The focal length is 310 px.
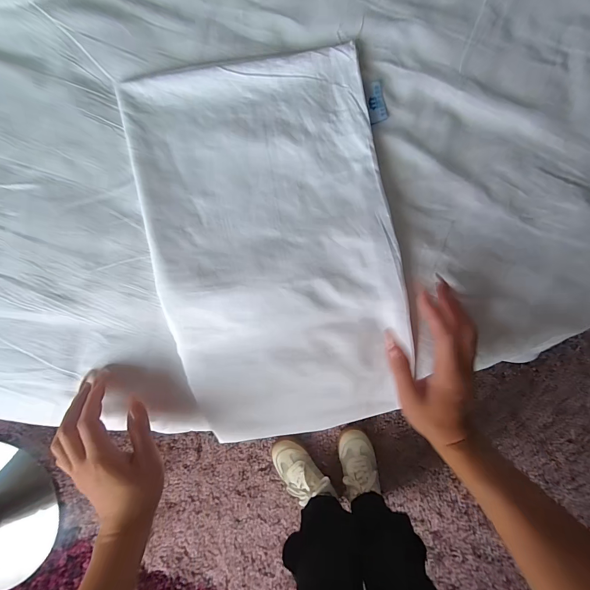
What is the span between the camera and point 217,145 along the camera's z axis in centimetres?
30.3

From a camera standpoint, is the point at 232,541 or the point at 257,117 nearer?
the point at 257,117

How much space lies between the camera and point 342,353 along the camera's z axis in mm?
326

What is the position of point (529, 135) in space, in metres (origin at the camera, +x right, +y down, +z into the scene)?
(0.235, -0.160, 0.309)

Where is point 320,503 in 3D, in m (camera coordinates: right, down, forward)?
(0.057, 0.472, 0.696)

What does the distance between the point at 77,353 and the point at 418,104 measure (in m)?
0.432

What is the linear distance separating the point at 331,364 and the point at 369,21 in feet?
1.119

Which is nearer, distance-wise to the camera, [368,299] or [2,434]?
[368,299]

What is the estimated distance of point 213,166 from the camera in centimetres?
30.4

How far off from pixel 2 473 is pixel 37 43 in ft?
3.545

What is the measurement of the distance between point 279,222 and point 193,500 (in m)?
0.810

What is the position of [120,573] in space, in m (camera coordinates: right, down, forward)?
(-0.145, 0.231, 0.255)

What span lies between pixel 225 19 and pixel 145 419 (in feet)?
1.299

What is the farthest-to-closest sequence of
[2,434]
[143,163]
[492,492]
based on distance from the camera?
[2,434], [143,163], [492,492]

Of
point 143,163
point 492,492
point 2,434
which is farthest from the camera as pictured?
point 2,434

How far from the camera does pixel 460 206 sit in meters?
0.315

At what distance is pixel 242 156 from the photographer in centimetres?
30.4

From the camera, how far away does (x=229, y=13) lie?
0.298 meters

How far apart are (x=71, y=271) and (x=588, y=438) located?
1.191m

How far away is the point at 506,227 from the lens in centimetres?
31.8

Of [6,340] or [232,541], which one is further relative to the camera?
[232,541]

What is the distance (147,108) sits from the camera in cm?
29.7

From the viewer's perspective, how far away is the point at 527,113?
304mm
